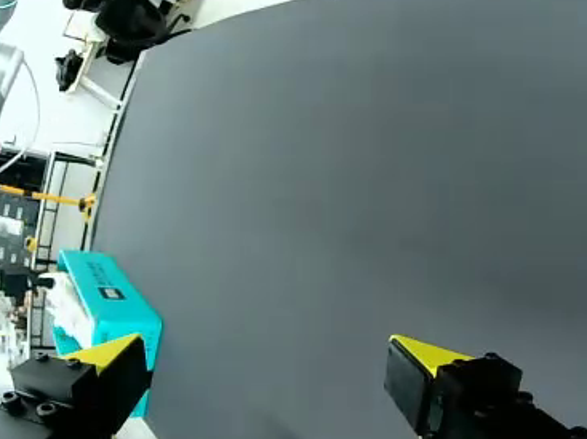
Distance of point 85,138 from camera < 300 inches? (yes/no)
Yes.
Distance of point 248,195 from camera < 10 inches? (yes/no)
No.
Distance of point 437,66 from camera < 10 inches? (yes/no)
No.
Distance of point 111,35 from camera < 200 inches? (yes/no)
Yes.
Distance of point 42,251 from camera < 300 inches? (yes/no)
Yes.
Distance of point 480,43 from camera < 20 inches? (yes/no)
Yes.
